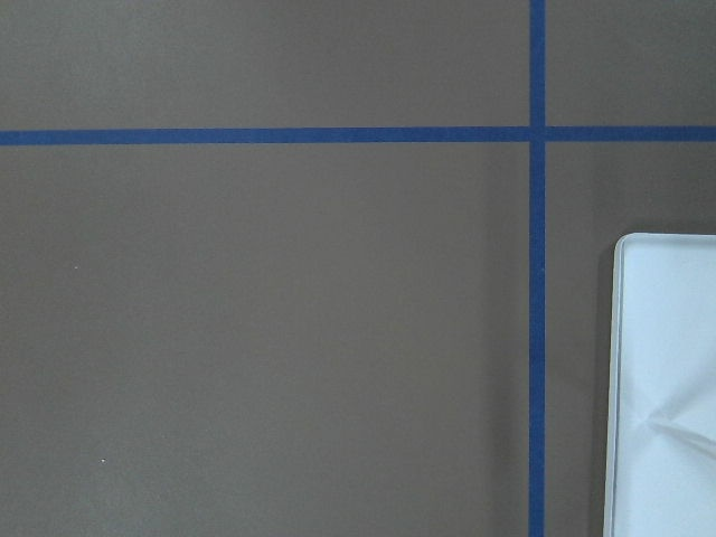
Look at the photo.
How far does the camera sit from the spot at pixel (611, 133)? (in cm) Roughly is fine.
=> Approx. 34 centimeters.
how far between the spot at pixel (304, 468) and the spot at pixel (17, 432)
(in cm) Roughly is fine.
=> Approx. 20 centimeters.
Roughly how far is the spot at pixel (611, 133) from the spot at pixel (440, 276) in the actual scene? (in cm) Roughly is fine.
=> Approx. 14 centimeters.
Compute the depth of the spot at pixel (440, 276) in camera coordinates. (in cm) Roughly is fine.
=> Approx. 34 centimeters.
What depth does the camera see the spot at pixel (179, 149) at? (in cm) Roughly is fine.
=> Approx. 35 centimeters.
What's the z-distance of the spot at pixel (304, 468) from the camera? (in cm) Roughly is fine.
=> Approx. 35 centimeters.
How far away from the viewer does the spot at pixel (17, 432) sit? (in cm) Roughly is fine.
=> Approx. 35 centimeters.
